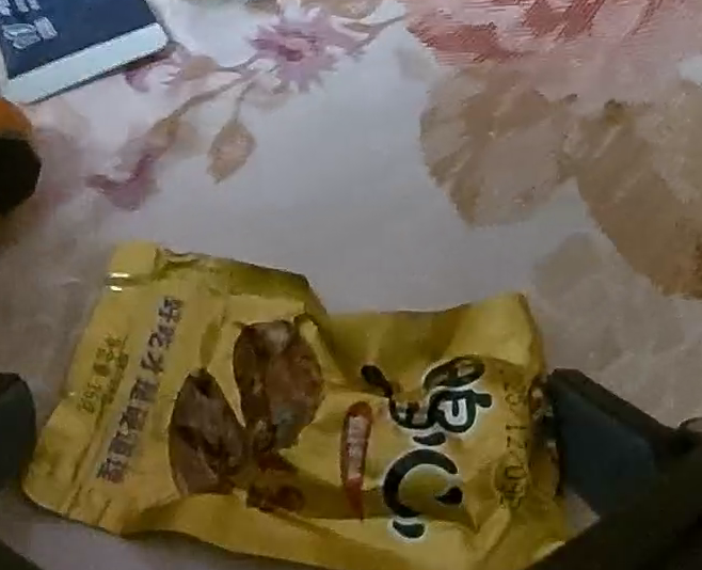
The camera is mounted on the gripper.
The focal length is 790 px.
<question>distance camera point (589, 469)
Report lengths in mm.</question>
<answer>116</answer>
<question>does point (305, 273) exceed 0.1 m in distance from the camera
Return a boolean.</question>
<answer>True</answer>
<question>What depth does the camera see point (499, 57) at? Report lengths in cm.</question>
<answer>20.0</answer>
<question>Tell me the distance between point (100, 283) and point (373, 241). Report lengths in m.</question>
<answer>0.060</answer>
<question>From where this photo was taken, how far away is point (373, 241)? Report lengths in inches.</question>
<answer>6.8</answer>
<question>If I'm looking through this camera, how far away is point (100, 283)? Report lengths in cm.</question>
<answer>16.7</answer>
